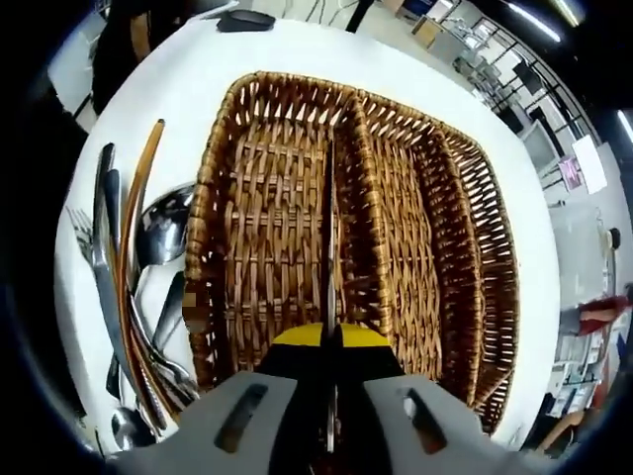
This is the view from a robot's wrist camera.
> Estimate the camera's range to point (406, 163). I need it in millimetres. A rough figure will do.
181 mm
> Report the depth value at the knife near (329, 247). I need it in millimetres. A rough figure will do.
134 mm
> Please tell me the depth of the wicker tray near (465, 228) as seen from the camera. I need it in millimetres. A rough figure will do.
133 mm
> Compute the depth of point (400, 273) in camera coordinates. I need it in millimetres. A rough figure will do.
149 mm
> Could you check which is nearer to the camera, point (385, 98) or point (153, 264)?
point (153, 264)
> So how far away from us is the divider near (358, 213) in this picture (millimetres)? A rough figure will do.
123 mm
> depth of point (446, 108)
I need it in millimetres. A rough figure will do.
283 mm
